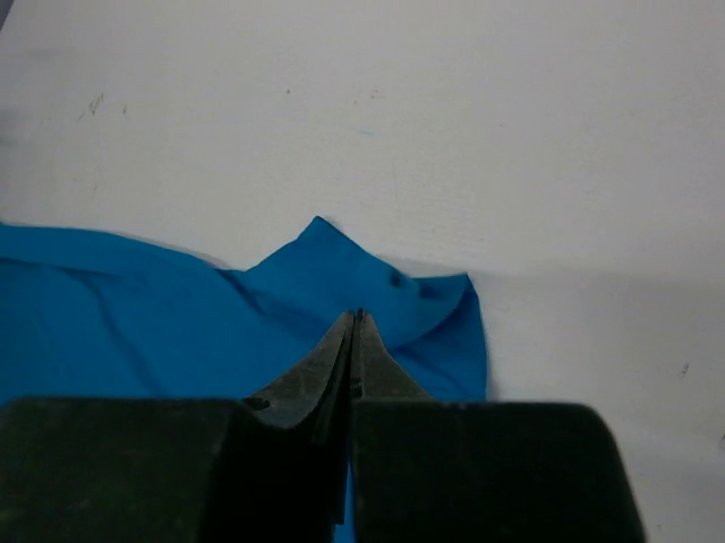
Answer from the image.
How far back from the lens is the surface at (x=357, y=98)? Report lengths in mm. Tell me briefly. -> 357 millimeters from the camera.
Estimate the camera's range to the surface at (x=691, y=104). Report lengths in mm. Tell me briefly. -> Depth: 269 millimeters.
Give me the depth of the surface at (x=645, y=143). Report lengths in mm. Answer in a sentence. -> Its depth is about 273 millimeters.
i need the depth for the surface at (x=160, y=205)
Report lengths in mm. Tell me briefly. -> 407 millimeters, roughly.
Which object, the surface at (x=480, y=199) or the surface at (x=566, y=387), has more distance to the camera? Answer in a sentence. -> It would be the surface at (x=480, y=199).
What's the z-distance of the surface at (x=538, y=201) from the camera? Report lengths in mm. Answer in a sentence. -> The surface at (x=538, y=201) sits about 288 millimeters away.
